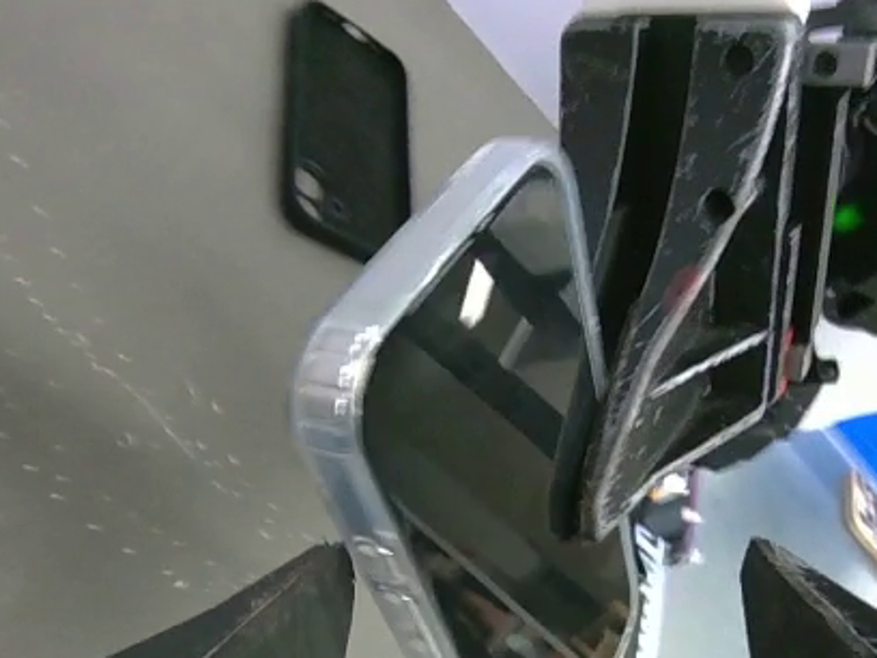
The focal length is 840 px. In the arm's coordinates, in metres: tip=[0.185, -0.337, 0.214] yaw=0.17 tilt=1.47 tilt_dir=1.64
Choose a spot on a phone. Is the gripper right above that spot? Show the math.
Phone: at (443, 377)
Spot straight below the gripper: (482, 588)
Error right in the picture ≈ -0.031 m
Error up in the picture ≈ 0.020 m
Picture right, in the arm's axes = (cos(yaw), sin(yaw)) = (cos(0.17), sin(0.17)) = (0.986, 0.169)
Picture up, in the arm's axes = (-sin(yaw), cos(yaw)) = (-0.169, 0.986)
Move = error right × picture right + error up × picture up = -0.031 × (0.986, 0.169) + 0.020 × (-0.169, 0.986) = (-0.034, 0.014) m
Goal = tip + move = (0.185, -0.337) + (-0.034, 0.014) = (0.151, -0.323) m
Length of the move = √((-0.034)² + 0.014²) = 0.037 m
Lined up (within 0.02 m)? 0.037 ≥ 0.02, so no
